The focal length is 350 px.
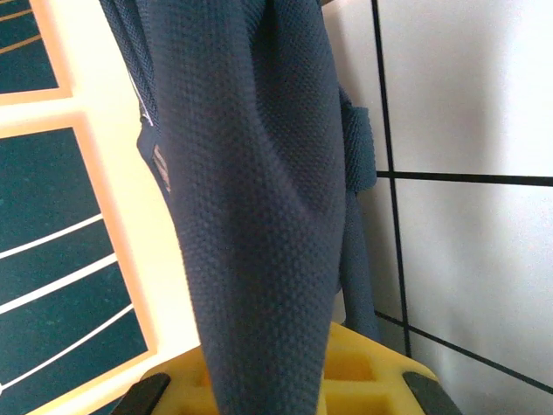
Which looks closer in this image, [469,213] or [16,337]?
[469,213]

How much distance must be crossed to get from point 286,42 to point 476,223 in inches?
5.39

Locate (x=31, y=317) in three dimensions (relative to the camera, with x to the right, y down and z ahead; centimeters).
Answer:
(-28.3, 12.7, 39.2)

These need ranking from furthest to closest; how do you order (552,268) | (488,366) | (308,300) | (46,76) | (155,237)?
(155,237) > (46,76) > (488,366) > (552,268) > (308,300)

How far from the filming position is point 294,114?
2.68 inches

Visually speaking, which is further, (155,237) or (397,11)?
(155,237)

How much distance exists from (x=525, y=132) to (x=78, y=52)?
432 mm

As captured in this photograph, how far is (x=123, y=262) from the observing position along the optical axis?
1.442 ft

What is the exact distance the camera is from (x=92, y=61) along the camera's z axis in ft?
1.291

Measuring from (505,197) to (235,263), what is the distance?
0.469 feet

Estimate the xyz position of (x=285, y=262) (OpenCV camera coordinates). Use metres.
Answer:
(0.001, 0.009, 0.054)

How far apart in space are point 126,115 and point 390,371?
0.434 meters

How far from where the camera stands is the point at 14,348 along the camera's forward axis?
0.387 m

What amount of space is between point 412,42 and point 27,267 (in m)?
0.436

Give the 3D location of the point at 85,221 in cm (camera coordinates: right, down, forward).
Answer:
(-23.0, 1.7, 41.1)

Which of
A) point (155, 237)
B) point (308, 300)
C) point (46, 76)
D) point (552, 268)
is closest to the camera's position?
point (308, 300)

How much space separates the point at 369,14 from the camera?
17.5 centimetres

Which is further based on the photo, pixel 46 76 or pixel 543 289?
pixel 46 76

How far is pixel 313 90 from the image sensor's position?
2.75 inches

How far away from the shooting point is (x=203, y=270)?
56 millimetres

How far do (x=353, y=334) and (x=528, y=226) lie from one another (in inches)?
4.46

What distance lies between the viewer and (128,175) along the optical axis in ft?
1.408

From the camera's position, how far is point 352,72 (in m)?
0.194
